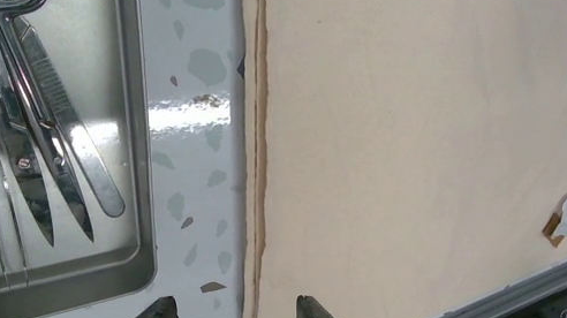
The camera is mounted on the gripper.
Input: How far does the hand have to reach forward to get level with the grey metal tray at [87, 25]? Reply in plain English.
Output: Only counting the approach direction, the grey metal tray at [87, 25] is forward of the fingertip plane by 0.109 m.
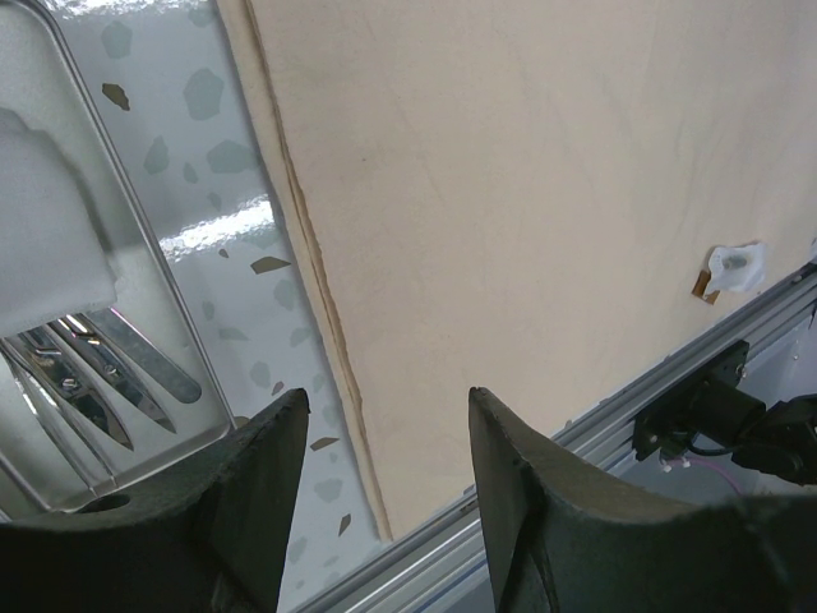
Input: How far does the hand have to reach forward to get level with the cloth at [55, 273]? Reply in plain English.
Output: Only counting the approach direction, the cloth at [55, 273] is forward of the fingertip plane by 0.047 m.
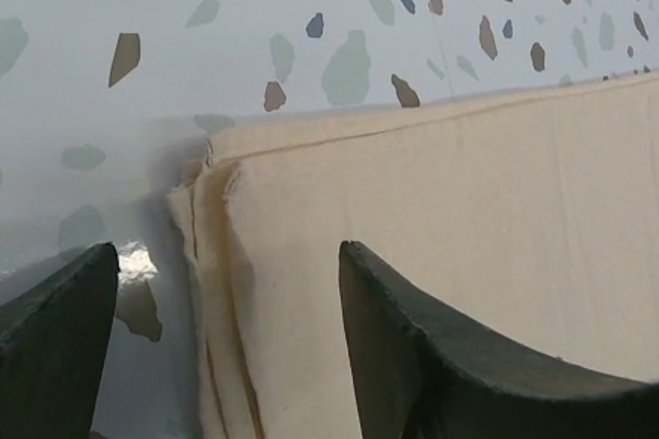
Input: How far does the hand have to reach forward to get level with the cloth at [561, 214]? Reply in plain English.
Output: Only counting the approach direction, the cloth at [561, 214] is forward of the fingertip plane by 0.074 m.
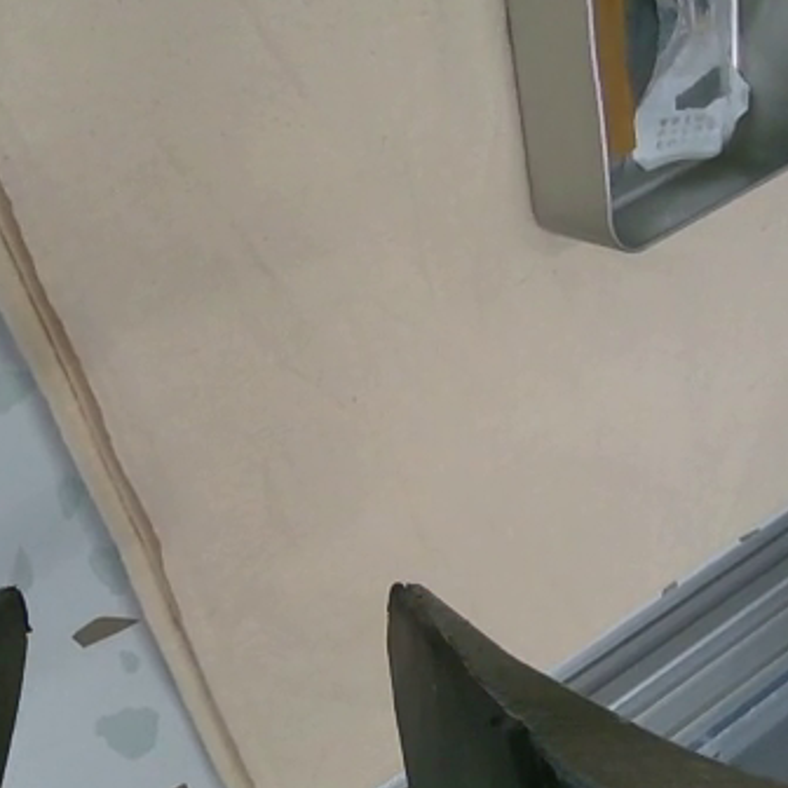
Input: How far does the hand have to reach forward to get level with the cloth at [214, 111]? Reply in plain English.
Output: Only counting the approach direction, the cloth at [214, 111] is forward of the fingertip plane by 0.123 m.
